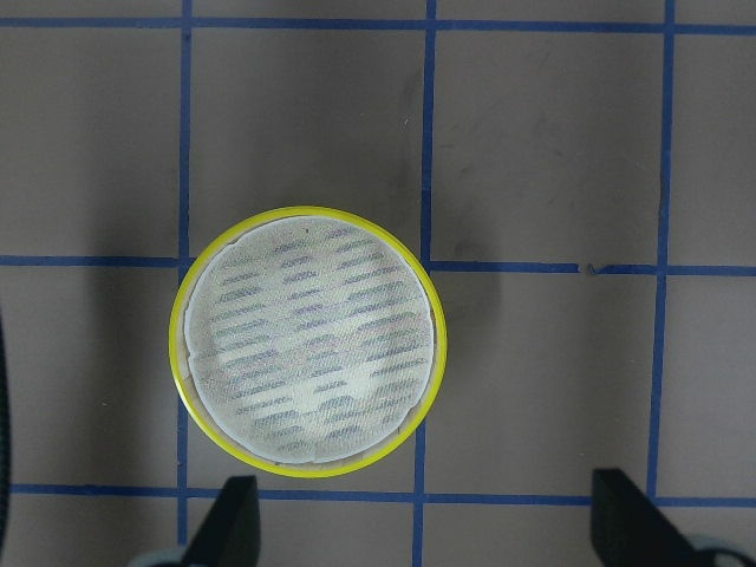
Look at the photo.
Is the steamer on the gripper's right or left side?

left

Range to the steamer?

about 18.5 inches

